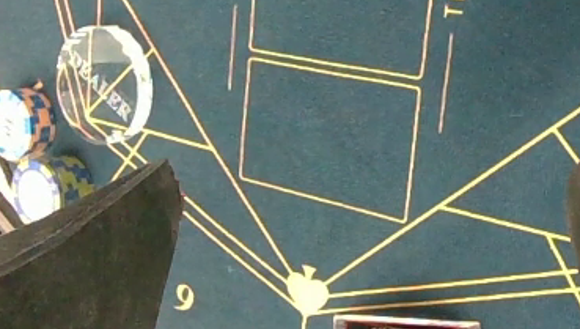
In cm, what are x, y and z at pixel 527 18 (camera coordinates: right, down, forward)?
(9.0, -5.5, 24.5)

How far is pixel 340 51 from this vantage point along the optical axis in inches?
11.58

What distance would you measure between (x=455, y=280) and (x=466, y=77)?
0.086 m

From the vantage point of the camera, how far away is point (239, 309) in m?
0.357

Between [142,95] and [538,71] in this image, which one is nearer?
[538,71]

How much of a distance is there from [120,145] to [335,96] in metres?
0.140

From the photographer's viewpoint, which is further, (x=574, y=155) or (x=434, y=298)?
(x=434, y=298)

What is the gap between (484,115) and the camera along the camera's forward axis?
0.263 m

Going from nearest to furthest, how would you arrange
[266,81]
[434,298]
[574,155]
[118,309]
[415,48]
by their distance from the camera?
[118,309]
[574,155]
[415,48]
[434,298]
[266,81]

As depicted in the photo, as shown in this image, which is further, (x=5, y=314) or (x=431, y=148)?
(x=431, y=148)

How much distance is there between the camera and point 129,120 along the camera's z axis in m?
0.367

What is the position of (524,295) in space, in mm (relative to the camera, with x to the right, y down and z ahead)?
(94, 52, 270)

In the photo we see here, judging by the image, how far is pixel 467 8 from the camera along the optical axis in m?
0.258

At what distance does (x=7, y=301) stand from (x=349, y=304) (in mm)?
244

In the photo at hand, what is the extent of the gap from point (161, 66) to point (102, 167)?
74mm

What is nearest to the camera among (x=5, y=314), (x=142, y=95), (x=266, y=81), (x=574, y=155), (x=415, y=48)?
(x=5, y=314)

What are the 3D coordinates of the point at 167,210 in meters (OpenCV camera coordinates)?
(-0.025, 0.009, 0.146)

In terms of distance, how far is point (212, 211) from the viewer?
1.162 feet

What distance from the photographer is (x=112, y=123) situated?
37.7cm

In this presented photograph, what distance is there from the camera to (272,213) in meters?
0.333

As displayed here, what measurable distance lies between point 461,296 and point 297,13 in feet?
0.466

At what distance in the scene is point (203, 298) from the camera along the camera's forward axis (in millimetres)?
370

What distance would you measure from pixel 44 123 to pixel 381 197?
211 mm
